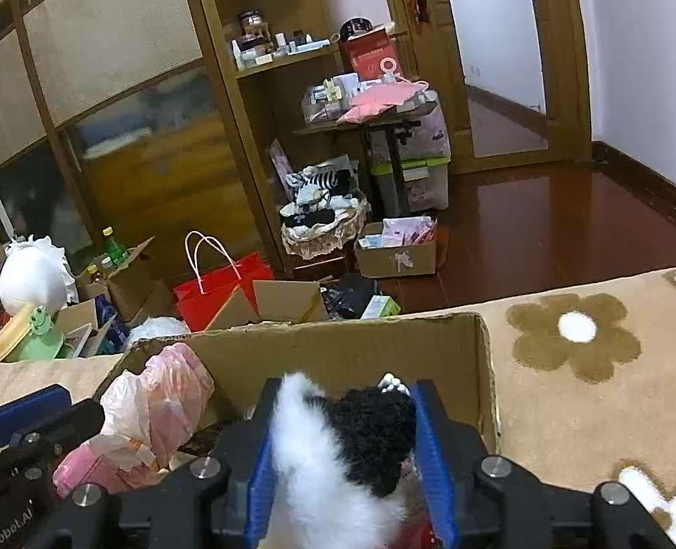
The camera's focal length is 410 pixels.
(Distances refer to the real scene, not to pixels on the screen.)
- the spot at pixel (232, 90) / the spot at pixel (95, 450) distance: 114.4 cm
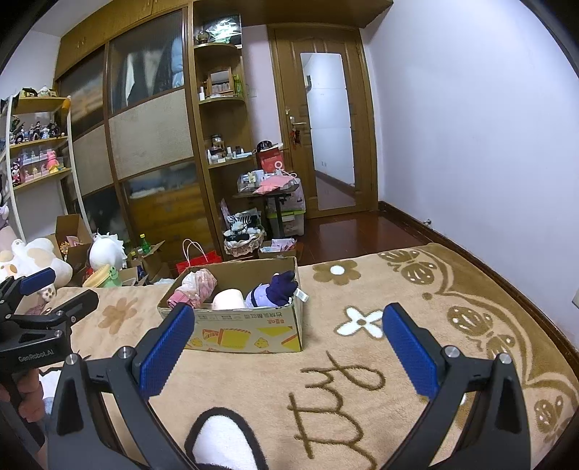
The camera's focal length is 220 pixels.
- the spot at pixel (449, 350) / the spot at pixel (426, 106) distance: 175.7 cm
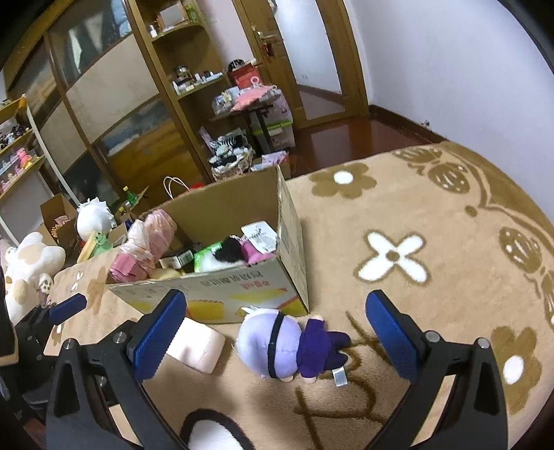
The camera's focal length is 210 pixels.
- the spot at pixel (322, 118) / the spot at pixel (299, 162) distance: 74.0 cm
